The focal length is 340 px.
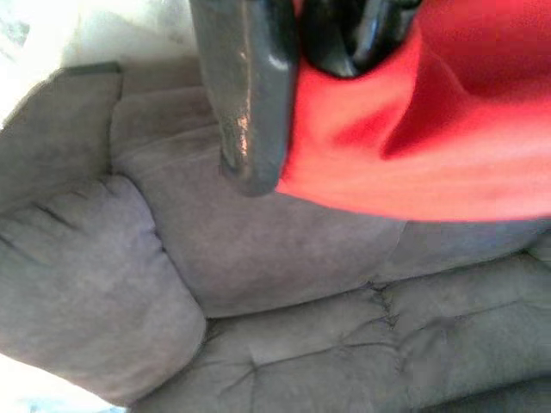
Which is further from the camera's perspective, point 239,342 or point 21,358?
point 239,342

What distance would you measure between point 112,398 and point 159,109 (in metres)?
0.66

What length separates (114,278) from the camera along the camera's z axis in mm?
457

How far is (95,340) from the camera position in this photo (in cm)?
52.0

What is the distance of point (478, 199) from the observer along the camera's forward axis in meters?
0.09

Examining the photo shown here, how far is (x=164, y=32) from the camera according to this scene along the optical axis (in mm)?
726

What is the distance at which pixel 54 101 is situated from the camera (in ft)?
1.98

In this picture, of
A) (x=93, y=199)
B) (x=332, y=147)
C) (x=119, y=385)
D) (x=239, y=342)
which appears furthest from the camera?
(x=239, y=342)

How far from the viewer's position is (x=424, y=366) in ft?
2.90

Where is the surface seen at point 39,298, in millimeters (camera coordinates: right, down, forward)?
(-288, 110, 403)

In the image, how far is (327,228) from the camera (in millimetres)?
613

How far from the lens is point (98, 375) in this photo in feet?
2.00

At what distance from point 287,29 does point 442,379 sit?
104.2 centimetres

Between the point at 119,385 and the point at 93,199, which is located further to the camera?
the point at 119,385

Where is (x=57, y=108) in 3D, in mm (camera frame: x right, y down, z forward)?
(-386, -171, 583)

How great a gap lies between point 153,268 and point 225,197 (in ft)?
0.53

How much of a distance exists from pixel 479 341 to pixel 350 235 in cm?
55.6

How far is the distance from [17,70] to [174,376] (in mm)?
774

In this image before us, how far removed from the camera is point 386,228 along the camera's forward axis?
0.68 meters

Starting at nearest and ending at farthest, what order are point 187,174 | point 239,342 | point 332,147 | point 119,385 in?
point 332,147 < point 187,174 < point 119,385 < point 239,342

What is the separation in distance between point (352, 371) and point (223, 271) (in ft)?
1.54

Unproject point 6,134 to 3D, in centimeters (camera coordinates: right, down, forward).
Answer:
(-43.8, -11.6, 53.7)

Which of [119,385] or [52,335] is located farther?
[119,385]
